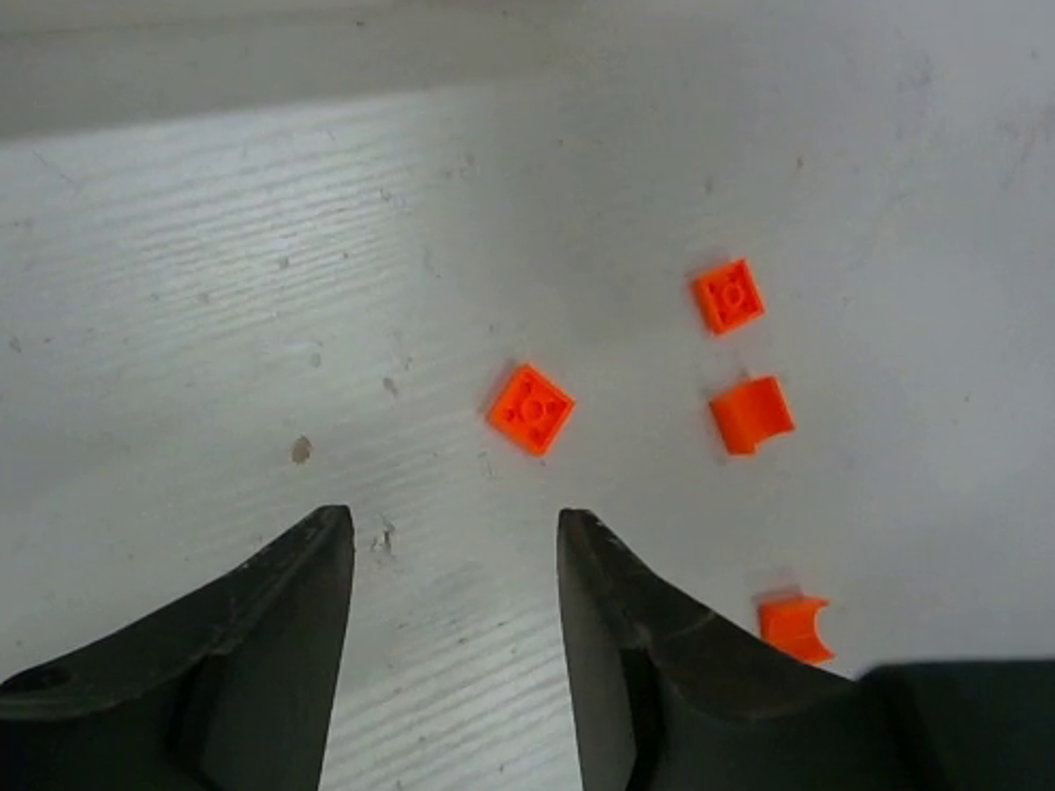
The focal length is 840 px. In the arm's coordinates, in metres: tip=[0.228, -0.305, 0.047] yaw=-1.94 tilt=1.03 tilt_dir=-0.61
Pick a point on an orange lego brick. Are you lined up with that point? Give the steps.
Orange lego brick: at (529, 413)
Where the gripper would land if lowered vertically: (404, 526)
Offset right in the picture ≈ 0.029 m
Offset up in the picture ≈ 0.026 m
Picture right, in the arm's axes = (cos(yaw), sin(yaw)) = (cos(-1.94), sin(-1.94)) = (-0.361, -0.933)
Picture up, in the arm's axes = (-sin(yaw), cos(yaw)) = (0.933, -0.361)
Move = offset right * picture right + offset up * picture up = 0.029 * (-0.361, -0.933) + 0.026 * (0.933, -0.361) = (0.014, -0.036) m
New position = tip + move = (0.228, -0.305) + (0.014, -0.036) = (0.242, -0.341) m
Distance to move = sqrt(0.014^2 + (-0.036)^2) = 0.039 m
Lined up (within 0.02 m)? 0.039 >= 0.02, so no
